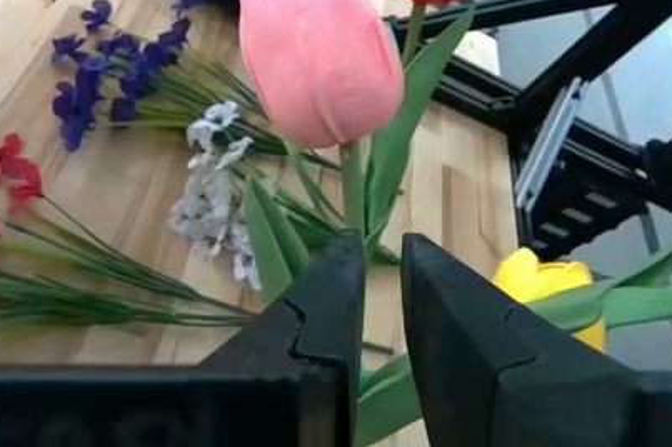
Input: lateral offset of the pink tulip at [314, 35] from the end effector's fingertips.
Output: Looks like 17 mm left.
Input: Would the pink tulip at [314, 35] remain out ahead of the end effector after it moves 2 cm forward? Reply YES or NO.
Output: YES
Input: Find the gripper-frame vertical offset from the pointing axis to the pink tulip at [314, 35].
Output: Go 39 mm up.
